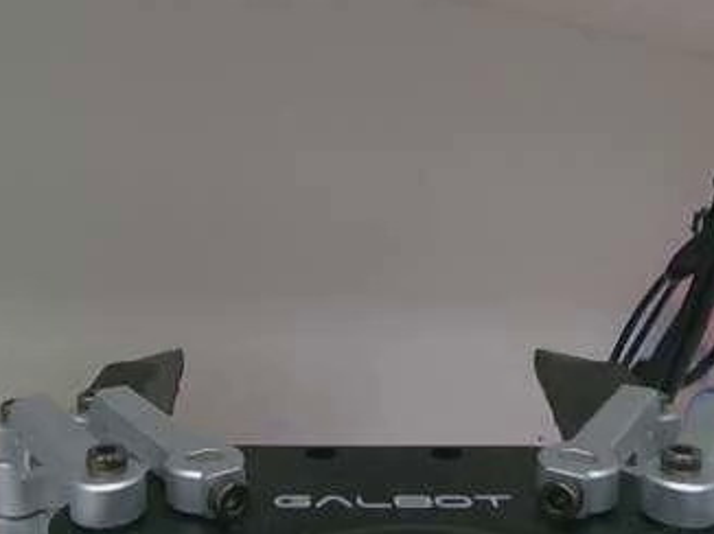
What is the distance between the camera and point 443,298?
52.4 centimetres

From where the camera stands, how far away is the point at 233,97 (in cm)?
43.5

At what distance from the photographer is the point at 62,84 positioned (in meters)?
0.394

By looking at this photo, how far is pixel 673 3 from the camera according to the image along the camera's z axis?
42.1 centimetres

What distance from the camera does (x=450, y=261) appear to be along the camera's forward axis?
1.711 ft

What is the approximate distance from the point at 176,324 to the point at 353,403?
0.120 metres

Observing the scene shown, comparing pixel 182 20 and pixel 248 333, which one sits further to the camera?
pixel 248 333

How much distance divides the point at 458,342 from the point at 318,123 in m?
0.166

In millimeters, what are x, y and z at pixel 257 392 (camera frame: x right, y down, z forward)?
(-55, 68, 477)

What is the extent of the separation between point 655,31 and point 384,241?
20.8cm

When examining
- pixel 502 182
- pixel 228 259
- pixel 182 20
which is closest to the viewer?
pixel 182 20

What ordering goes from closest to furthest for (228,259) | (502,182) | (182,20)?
1. (182,20)
2. (228,259)
3. (502,182)

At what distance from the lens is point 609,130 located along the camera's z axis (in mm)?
562

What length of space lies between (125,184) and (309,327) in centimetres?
13.2

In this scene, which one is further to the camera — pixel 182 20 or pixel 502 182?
pixel 502 182

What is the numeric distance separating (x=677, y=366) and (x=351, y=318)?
0.243 metres

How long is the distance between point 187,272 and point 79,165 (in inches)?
3.09

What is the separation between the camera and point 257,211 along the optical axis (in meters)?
0.455

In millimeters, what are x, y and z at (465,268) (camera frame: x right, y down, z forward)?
(65, 0, 528)

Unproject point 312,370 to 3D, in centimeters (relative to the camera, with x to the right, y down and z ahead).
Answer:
(-2.6, 5.8, 49.0)

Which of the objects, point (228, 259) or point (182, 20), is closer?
point (182, 20)

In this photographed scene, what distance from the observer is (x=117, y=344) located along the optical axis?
1.422ft

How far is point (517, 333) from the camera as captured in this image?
557mm
